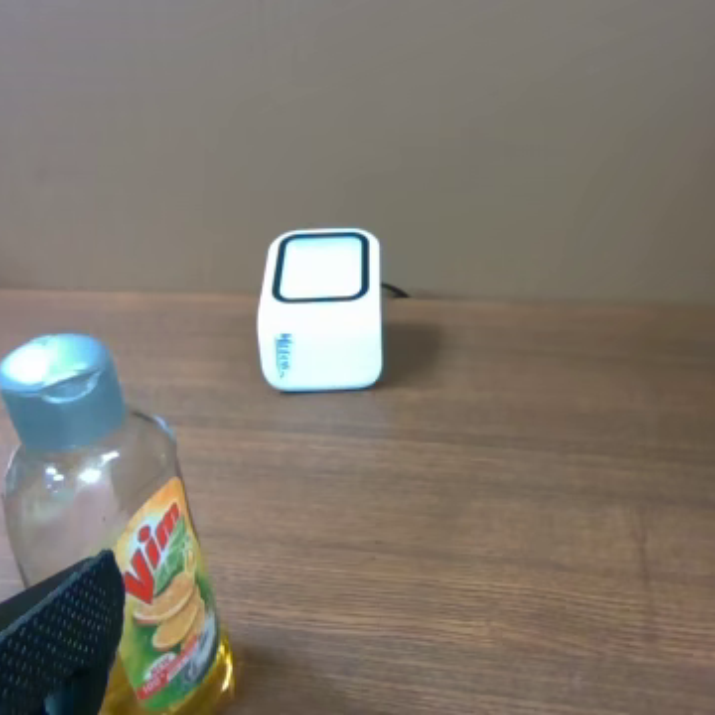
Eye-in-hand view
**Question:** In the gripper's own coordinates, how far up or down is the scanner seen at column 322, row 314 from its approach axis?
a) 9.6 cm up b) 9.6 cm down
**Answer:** b

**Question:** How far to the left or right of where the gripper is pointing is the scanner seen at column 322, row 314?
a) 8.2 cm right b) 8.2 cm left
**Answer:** b

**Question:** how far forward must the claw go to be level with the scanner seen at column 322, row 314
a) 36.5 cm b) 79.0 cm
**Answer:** a

